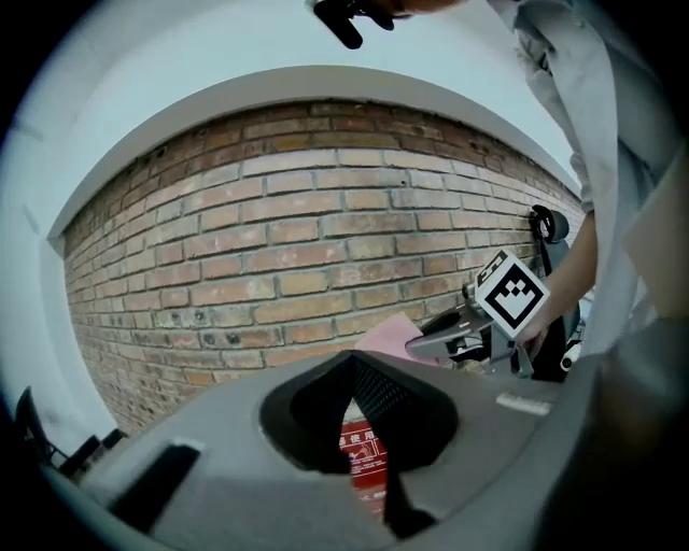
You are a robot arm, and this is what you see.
Question: How far is the point at 257,153 from me, looking through this camera? Answer in cm. Roughly is fine.
Answer: around 33 centimetres

Question: In this picture, how far from the camera is the point at 324,174? Answer in cm. Roughly is fine.
Answer: around 35 centimetres

Question: Depth ordering question: the point at 281,133 in front of the point at 437,149 relative to the camera? (Y/N)
Answer: Y

